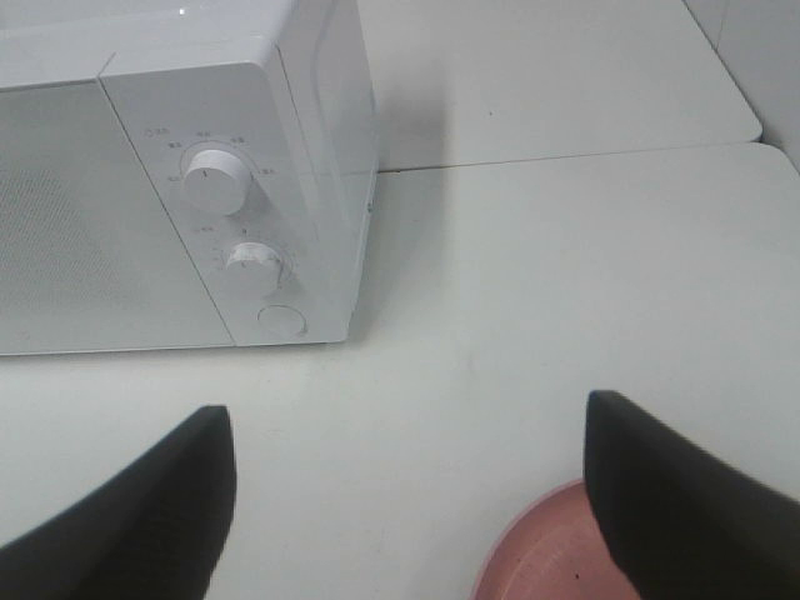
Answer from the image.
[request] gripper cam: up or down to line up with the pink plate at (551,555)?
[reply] down
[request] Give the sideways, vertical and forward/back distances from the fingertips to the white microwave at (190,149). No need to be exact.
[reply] left by 5 inches / up by 0 inches / forward by 10 inches
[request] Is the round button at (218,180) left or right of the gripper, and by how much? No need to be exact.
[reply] left by 4 inches
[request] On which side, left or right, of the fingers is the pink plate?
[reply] right
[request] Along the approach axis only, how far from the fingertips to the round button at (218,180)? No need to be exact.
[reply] about 10 inches
